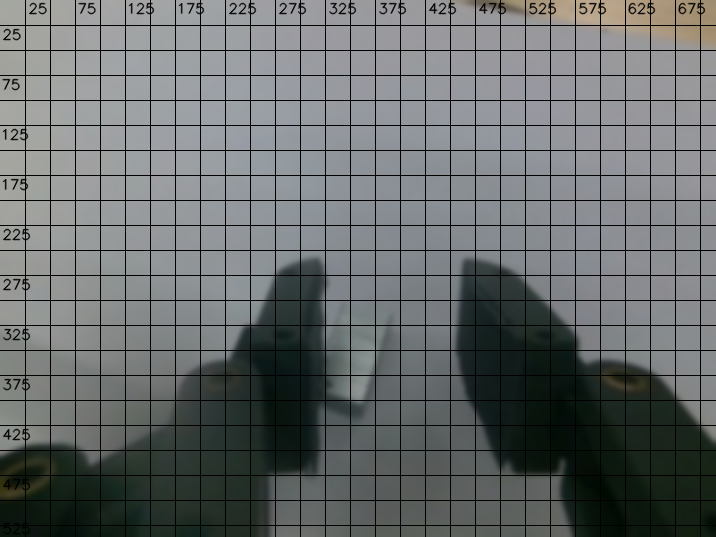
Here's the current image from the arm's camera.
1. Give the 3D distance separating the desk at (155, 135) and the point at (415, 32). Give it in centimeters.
Somewhere around 11.0 cm.
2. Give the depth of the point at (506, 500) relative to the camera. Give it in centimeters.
Its depth is about 10.5 cm.
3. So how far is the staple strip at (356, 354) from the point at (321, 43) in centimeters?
Roughly 13.6 cm.
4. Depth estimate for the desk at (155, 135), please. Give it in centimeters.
I'd estimate 16.8 cm.
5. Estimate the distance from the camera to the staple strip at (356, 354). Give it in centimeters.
It's about 11.7 cm away.
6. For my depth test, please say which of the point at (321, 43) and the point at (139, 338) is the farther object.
Probably the point at (321, 43).
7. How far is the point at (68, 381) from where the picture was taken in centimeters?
Close to 12.0 cm.
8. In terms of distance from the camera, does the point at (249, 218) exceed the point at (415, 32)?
no
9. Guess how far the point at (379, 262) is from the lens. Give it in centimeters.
The camera is 13.8 cm from the point at (379, 262).
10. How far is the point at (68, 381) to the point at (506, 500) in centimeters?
About 10.8 cm.
